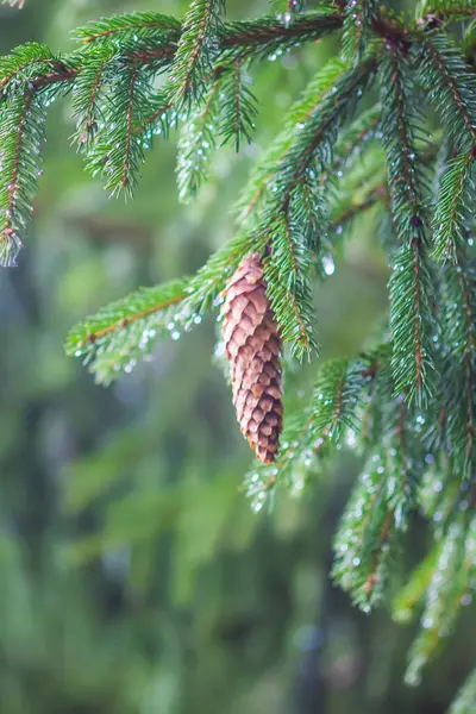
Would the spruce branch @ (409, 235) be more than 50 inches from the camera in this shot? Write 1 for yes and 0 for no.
0
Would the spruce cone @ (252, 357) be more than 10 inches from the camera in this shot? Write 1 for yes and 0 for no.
1
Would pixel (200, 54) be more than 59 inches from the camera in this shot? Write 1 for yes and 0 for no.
0
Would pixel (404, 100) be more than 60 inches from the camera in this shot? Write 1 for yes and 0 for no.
0
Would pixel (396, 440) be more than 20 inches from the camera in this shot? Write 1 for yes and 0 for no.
1
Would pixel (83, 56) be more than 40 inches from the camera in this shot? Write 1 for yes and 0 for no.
0
